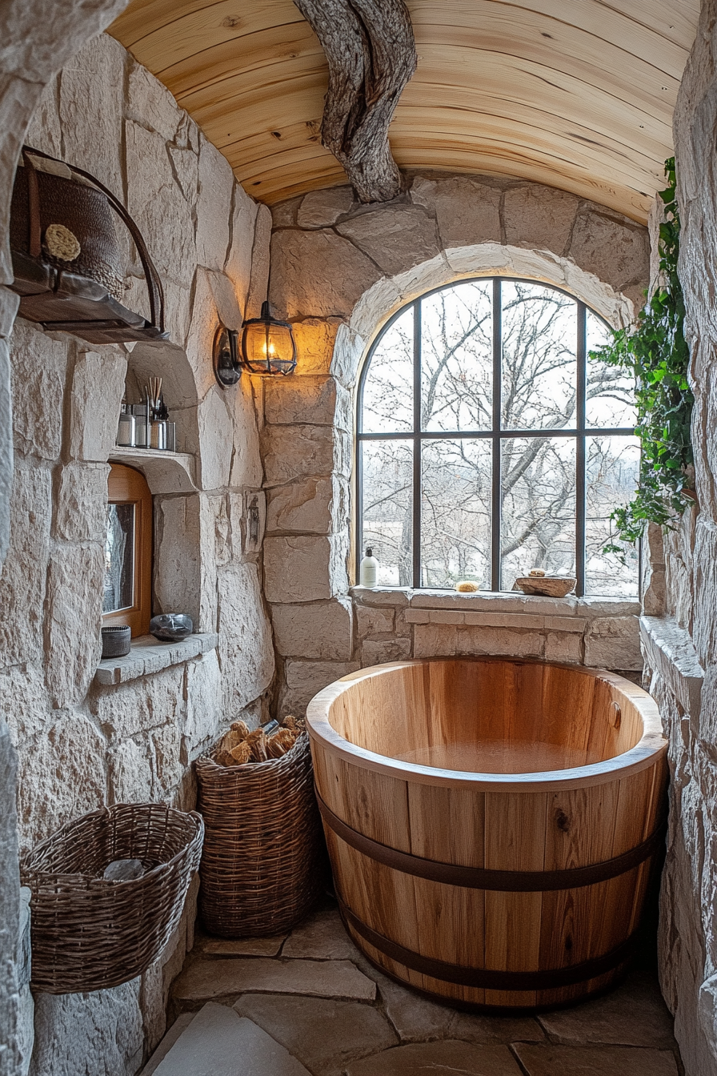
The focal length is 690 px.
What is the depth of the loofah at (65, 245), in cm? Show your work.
Opposite edges: (62, 224), (62, 260)
Actual size ~ 7.2 cm
Size in the image = 260 - 224 = 36 px
Distance = focal length * actual size / size in the image = 690 * 7.2 / 36 = 138.0 cm
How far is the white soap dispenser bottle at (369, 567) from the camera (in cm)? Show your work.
Opposite edges: (370, 547), (366, 587)
Actual size ~ 17.7 cm
Size in the image = sqrt((370 - 366)**2 + (587 - 547)**2) = 40 px
Distance = focal length * actual size / size in the image = 690 * 17.7 / 40 = 305.3 cm
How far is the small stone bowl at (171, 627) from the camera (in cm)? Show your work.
Opposite edges: (149, 626), (192, 628)
Actual size ~ 14.0 cm
Size in the image = sqrt((192 - 149)**2 + (628 - 626)**2) = 43 px
Distance = focal length * actual size / size in the image = 690 * 14.0 / 43 = 224.7 cm
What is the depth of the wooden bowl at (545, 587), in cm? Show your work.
Opposite edges: (515, 583), (574, 588)
Actual size ~ 23.9 cm
Size in the image = sqrt((574 - 515)**2 + (588 - 583)**2) = 59 px
Distance = focal length * actual size / size in the image = 690 * 23.9 / 59 = 279.5 cm
